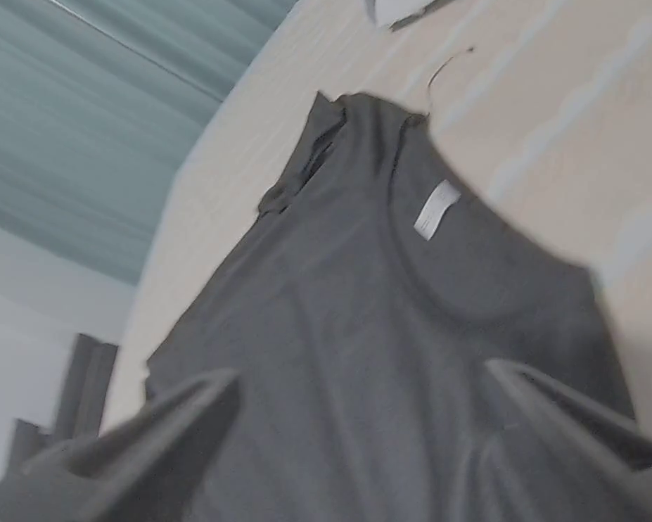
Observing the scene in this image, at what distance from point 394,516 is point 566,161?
0.632 ft

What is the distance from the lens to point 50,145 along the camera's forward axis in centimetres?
163.5

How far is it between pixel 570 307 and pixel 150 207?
2.235 m

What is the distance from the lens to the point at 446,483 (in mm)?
148

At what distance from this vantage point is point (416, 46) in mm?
297

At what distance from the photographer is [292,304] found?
0.307m

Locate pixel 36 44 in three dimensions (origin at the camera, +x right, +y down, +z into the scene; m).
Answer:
(-1.369, -0.912, 1.232)

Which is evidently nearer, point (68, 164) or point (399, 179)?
point (399, 179)

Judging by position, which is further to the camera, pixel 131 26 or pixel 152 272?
pixel 131 26

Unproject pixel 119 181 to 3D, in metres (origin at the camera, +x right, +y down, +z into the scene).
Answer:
(-1.169, -0.406, 1.869)

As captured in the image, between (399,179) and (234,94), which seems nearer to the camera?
(399,179)

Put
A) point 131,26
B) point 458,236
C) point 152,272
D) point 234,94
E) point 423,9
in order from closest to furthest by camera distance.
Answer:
1. point 458,236
2. point 423,9
3. point 152,272
4. point 234,94
5. point 131,26

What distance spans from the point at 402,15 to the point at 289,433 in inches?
15.26

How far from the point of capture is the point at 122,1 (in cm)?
117.1

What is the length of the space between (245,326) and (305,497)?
18.4 cm

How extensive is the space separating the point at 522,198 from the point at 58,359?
9.001 feet

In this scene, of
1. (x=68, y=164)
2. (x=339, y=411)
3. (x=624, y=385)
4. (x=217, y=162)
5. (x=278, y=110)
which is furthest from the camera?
(x=68, y=164)

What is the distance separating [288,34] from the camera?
83.1cm

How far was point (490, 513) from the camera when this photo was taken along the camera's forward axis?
0.126m

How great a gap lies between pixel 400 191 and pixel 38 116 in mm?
2092

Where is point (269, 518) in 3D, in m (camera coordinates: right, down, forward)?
(-0.041, 0.183, 0.238)

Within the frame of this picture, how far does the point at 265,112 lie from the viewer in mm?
647

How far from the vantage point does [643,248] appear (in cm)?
11.4
